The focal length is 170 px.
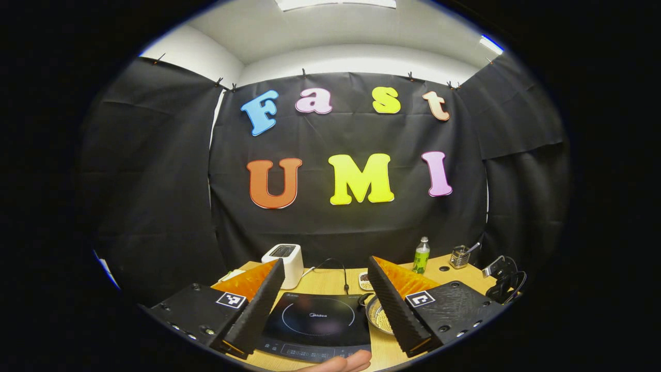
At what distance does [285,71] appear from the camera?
1058 mm

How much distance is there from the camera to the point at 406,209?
819mm

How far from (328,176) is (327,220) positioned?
265 millimetres

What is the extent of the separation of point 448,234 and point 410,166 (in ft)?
1.654

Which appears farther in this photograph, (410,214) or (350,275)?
(410,214)

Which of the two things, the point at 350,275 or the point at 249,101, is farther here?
the point at 249,101

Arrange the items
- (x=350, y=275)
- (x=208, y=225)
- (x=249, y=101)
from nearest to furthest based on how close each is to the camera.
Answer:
1. (x=350, y=275)
2. (x=208, y=225)
3. (x=249, y=101)

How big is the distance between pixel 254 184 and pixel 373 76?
112.6cm

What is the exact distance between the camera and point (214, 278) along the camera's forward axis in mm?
666

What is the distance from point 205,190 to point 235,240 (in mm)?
380

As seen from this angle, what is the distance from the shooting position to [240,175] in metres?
0.866

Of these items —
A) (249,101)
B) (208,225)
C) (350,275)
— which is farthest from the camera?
(249,101)

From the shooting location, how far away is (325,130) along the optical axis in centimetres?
87.6

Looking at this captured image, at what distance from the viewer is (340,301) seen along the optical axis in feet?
1.315

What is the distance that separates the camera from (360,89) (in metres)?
0.868

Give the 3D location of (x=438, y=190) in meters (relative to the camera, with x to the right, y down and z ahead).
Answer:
(0.620, 0.007, 0.790)

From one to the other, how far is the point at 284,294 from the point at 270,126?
3.176ft

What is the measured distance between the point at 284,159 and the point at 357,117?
0.506m

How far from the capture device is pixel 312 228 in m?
0.841

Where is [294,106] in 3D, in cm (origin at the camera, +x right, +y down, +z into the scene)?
(-21.2, -57.9, 88.7)

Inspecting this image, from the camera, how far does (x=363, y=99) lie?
86.5 cm

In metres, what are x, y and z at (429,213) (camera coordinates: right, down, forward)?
(0.560, 0.154, 0.791)
